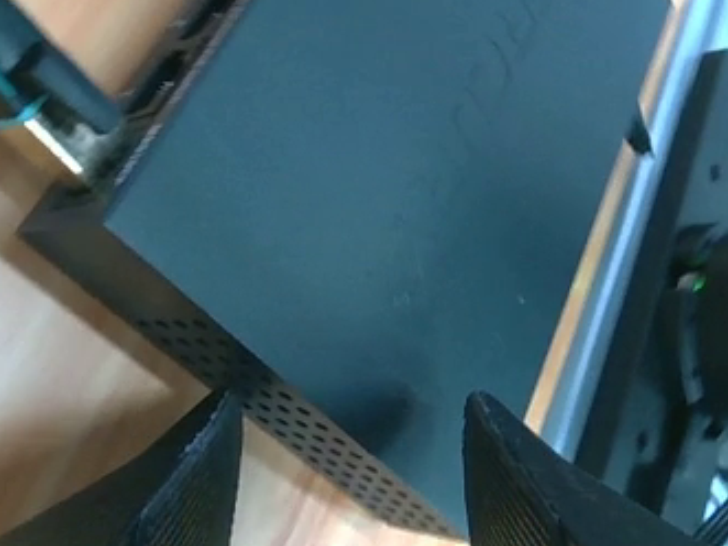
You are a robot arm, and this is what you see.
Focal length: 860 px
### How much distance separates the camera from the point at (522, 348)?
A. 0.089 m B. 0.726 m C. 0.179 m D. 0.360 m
C. 0.179 m

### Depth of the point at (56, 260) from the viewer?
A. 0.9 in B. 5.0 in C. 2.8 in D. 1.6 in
B. 5.0 in

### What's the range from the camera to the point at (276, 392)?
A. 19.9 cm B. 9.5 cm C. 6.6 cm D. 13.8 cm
D. 13.8 cm

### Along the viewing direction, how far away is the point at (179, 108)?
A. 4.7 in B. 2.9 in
A. 4.7 in

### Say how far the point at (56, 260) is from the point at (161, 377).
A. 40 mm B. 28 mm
B. 28 mm

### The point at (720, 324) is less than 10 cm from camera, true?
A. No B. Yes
A. No

